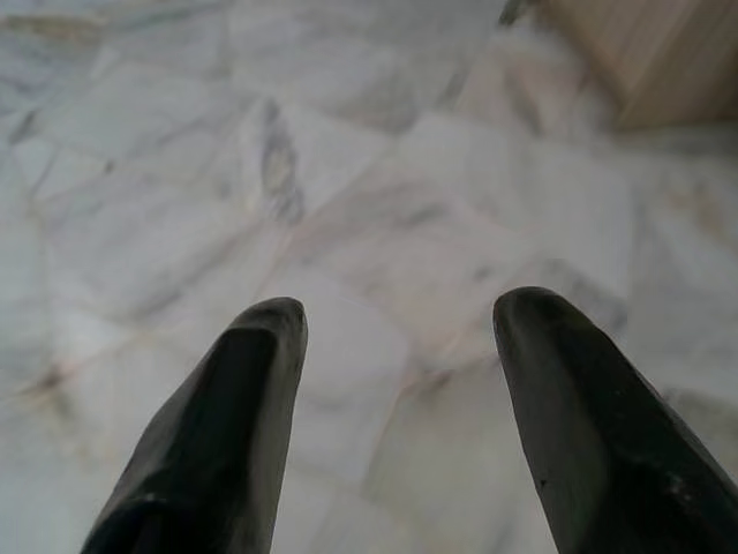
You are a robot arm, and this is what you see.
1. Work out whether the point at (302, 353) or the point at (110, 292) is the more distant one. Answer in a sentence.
Out of the point at (302, 353) and the point at (110, 292), the one further from the camera is the point at (110, 292).
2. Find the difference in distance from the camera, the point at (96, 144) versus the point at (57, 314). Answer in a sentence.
Subtracting the depth of the point at (57, 314) from that of the point at (96, 144) gives 194 millimetres.
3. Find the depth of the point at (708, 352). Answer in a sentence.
The camera is separated from the point at (708, 352) by 840 millimetres.
